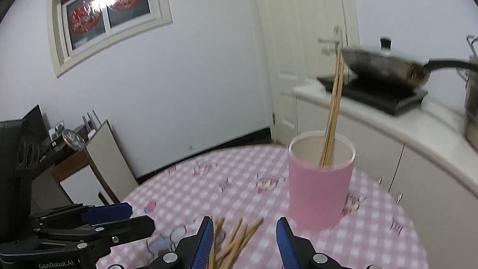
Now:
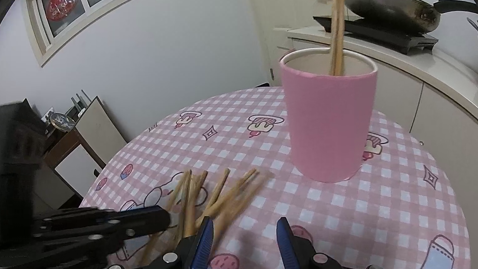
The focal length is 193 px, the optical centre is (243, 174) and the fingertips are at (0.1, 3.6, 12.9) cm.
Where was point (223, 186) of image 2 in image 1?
[237, 230]
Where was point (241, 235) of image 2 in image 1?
[251, 265]
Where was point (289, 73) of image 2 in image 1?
[293, 161]
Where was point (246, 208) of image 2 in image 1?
[255, 247]
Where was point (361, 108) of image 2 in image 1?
[341, 183]
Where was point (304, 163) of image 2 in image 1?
[298, 217]
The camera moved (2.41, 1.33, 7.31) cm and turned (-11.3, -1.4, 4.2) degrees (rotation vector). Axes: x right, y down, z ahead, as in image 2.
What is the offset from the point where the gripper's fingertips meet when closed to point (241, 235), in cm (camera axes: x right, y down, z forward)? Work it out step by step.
Same point in image 1: (251, 265)
Lens distortion: too large to triangulate
Depth ≈ 16.5 cm
Right of the camera ≈ -0.2 cm
Down from the camera ≈ 5.4 cm
Offset = (right, down, depth) - fingertips = (-0.2, 5.4, 16.5) - (0.1, 3.6, 12.9) = (-0.3, 1.8, 3.6) cm
Would the fingertips close on that exact spot? no
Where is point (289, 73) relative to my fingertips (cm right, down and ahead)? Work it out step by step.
Same point in image 1: (293, 161)
Lens distortion: too large to triangulate
Depth ≈ 11.9 cm
Right of the camera ≈ 3.2 cm
Down from the camera ≈ -7.1 cm
Offset = (right, down, depth) - fingertips = (3.2, -7.1, 11.9) - (0.1, 3.6, 12.9) = (3.1, -10.7, -1.0) cm
Would the fingertips close on that exact spot? no
